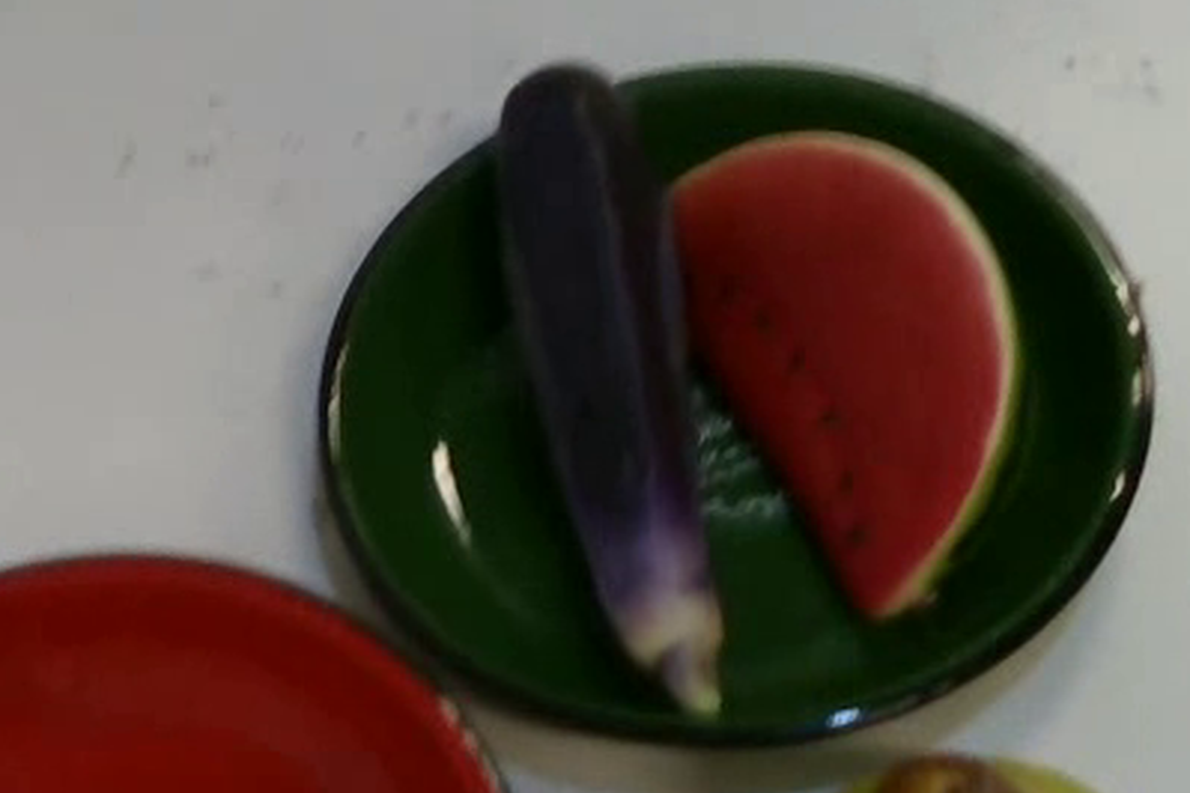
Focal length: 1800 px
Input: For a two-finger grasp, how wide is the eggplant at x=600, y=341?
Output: 4.2 cm
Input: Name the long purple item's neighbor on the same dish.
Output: A watermelon slice
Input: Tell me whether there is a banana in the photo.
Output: No, there is no banana in view.
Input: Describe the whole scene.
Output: A dark green plate with a dark rim sits on a white surface, holding a long purple eggplant and a slice of red watermelon. Part of a red dish shows at the lower left, and a yellowish-green and brown object peeks in at the bottom edge. The picture is slightly blurry.
